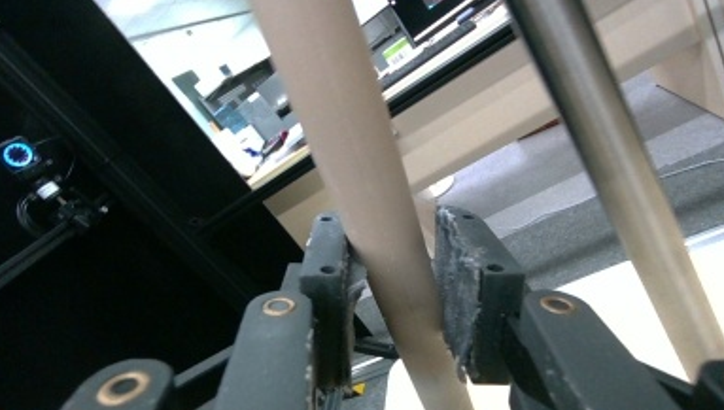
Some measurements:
Query: Which has the larger depth value, the spot at 379,216 or the spot at 180,23?
Result: The spot at 180,23
Query: Of the spot at 503,261 and the spot at 42,46, which has the smaller depth?
Result: The spot at 503,261
Query: Does the spot at 575,239 fall at a range of less than 1200 millimetres from the camera?
Result: No
Query: From where this photo was taken, how far away is the spot at 596,282?
Result: Around 445 millimetres
Query: What's the depth to the spot at 193,187?
Result: Around 1218 millimetres
